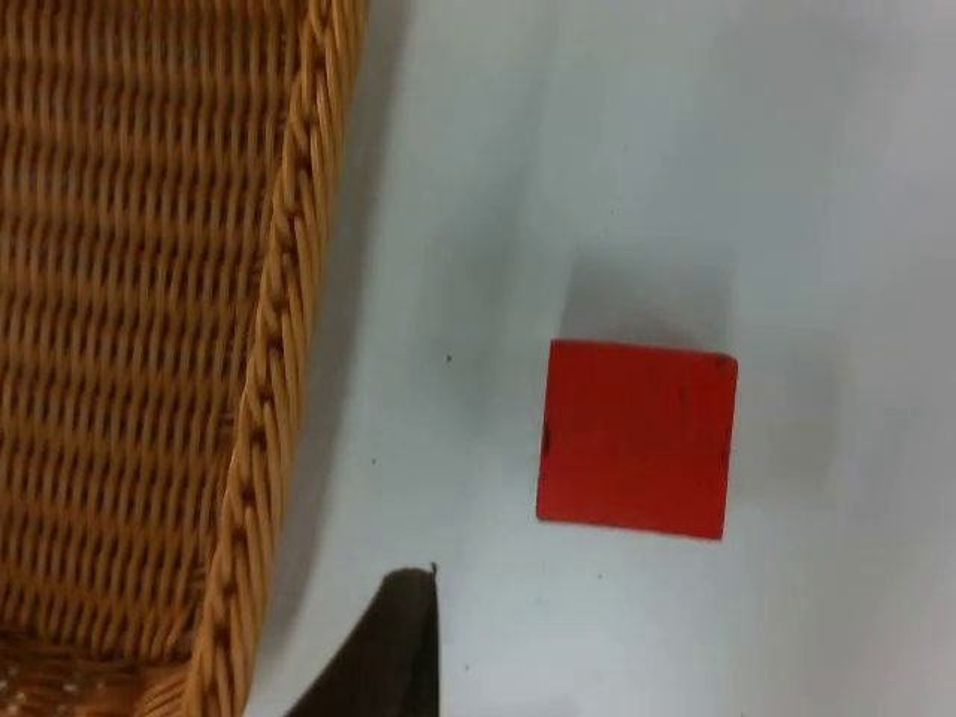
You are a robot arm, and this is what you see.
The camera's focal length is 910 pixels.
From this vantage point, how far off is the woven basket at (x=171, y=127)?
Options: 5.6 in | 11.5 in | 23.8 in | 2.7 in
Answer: 11.5 in
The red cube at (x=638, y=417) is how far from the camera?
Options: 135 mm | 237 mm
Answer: 237 mm
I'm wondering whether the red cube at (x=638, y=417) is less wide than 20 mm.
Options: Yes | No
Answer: No
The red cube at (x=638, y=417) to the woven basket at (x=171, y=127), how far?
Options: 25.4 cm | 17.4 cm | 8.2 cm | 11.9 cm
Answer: 17.4 cm
